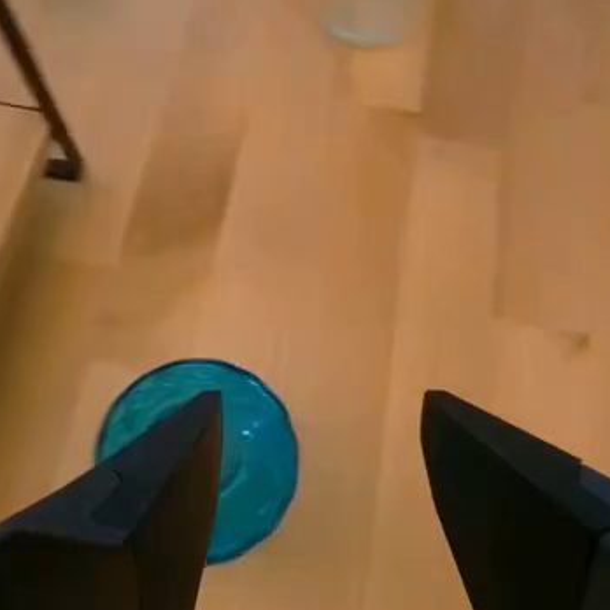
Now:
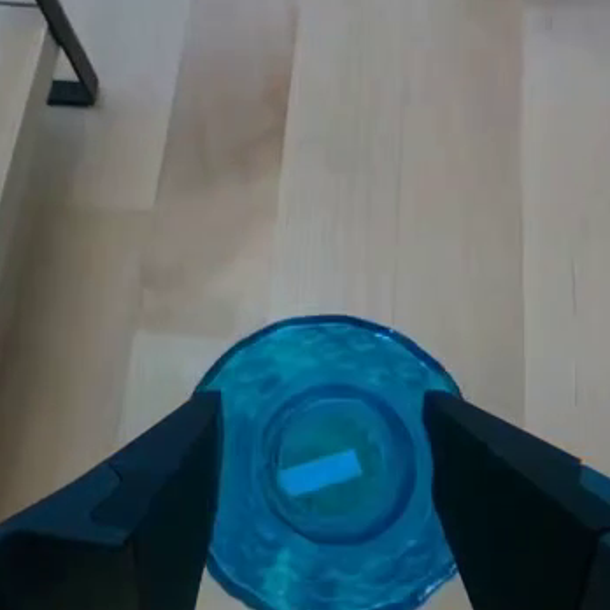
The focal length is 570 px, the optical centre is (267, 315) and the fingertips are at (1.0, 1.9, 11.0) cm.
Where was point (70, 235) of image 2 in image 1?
[48, 283]
